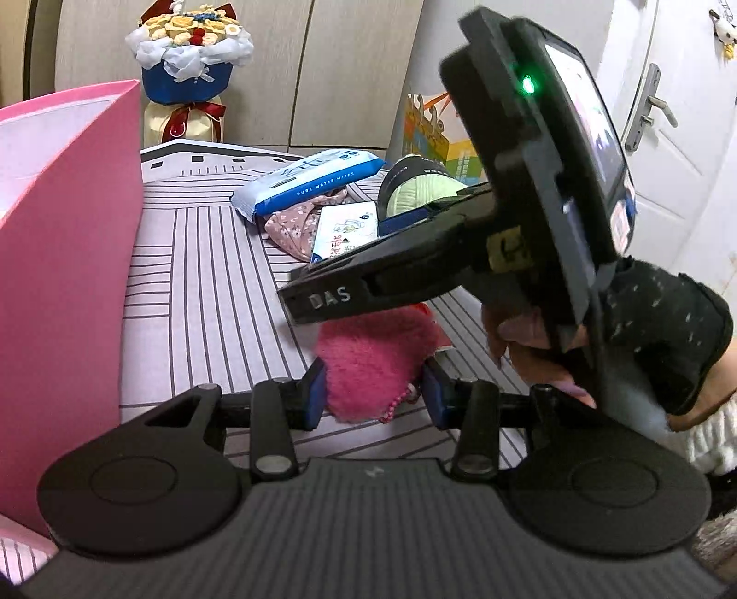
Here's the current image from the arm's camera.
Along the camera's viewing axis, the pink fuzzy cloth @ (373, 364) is 13.7 centimeters out.
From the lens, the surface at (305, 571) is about 3.4 centimeters away.
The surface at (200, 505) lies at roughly 4.4 centimeters from the camera.
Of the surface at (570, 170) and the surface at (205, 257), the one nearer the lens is the surface at (570, 170).
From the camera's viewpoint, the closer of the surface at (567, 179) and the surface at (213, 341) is the surface at (567, 179).
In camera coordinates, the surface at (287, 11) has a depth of 68.0 centimeters.
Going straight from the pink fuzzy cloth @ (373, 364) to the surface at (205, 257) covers 15.9 centimeters.
